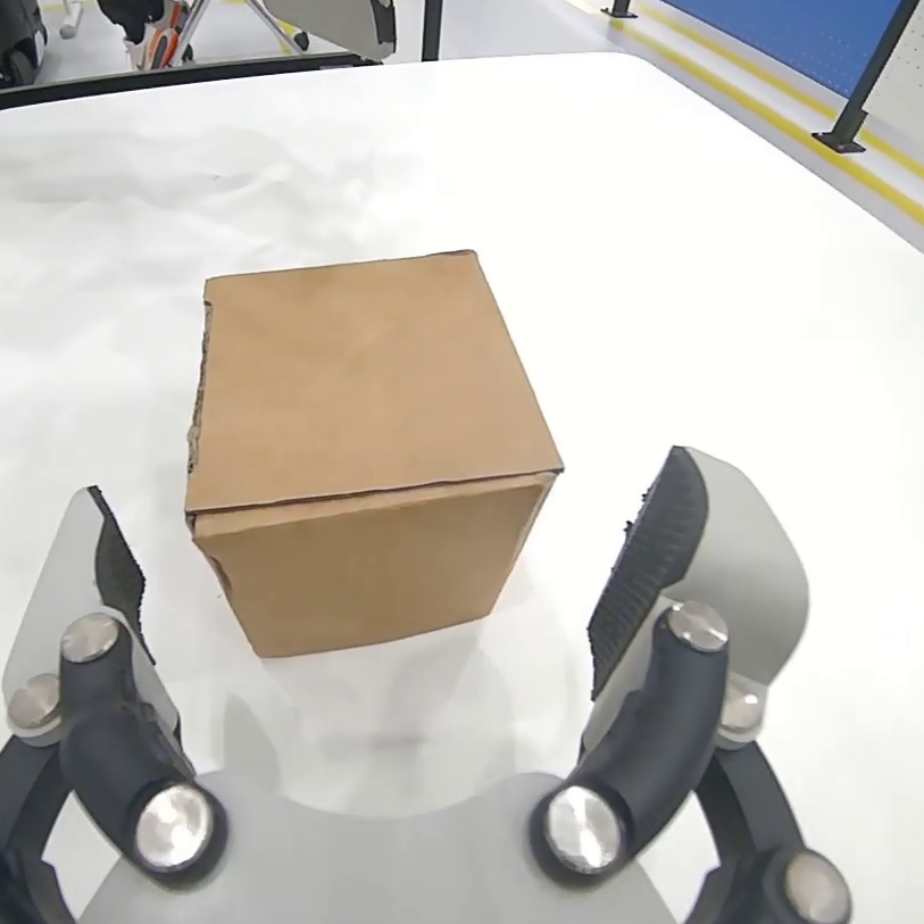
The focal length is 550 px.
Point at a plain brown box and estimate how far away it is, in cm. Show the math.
Pixel: (376, 462)
Opposite edges: (189, 472), (550, 435)
Span in pixels = sqrt((550 - 189)^2 + (472 - 435)^2) = 363 px
Real span: about 7.8 cm
Depth = focal length * real span / span in pixels = 550 * 7.8 / 363 = 11.8 cm
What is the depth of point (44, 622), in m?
0.087
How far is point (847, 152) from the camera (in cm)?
171.3
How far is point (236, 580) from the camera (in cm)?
12.8
